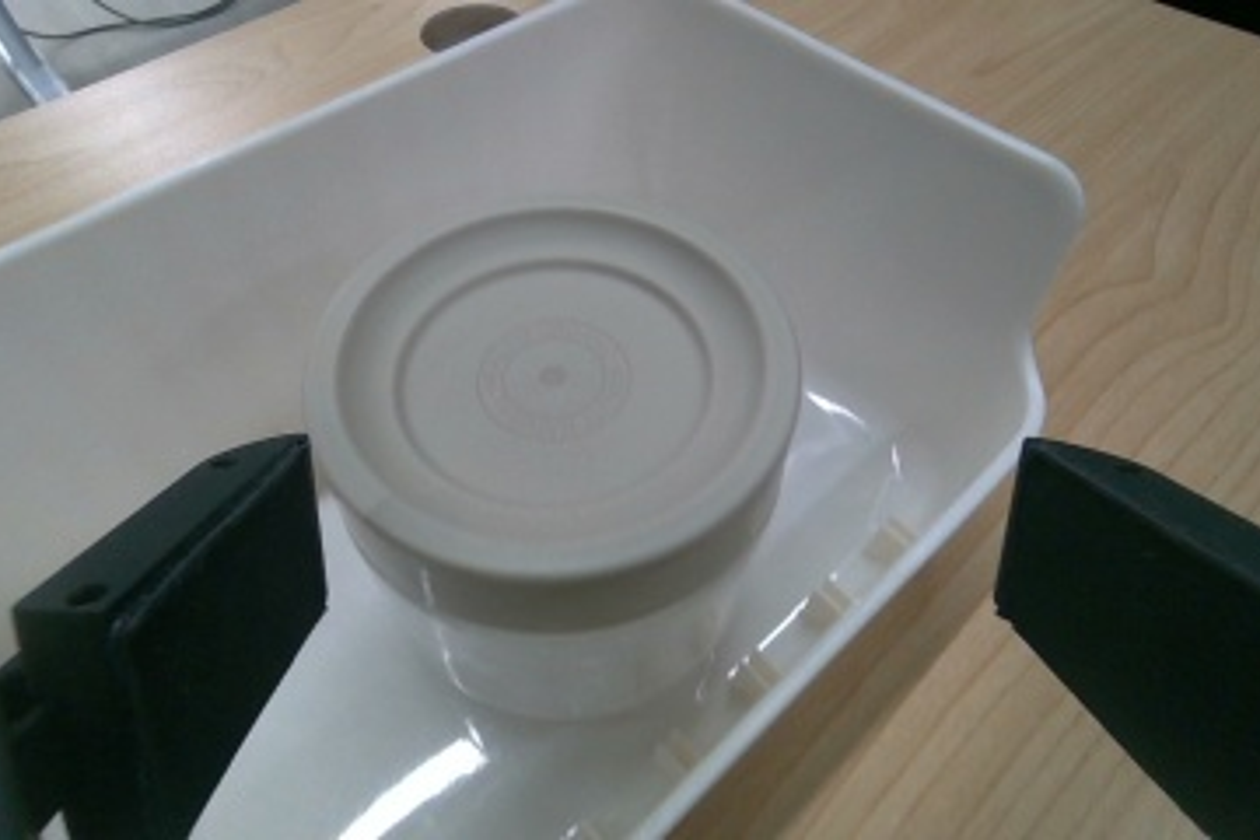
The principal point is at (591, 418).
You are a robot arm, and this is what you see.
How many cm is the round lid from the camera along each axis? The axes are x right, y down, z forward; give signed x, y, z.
(-0.6, -0.8, 12.8)
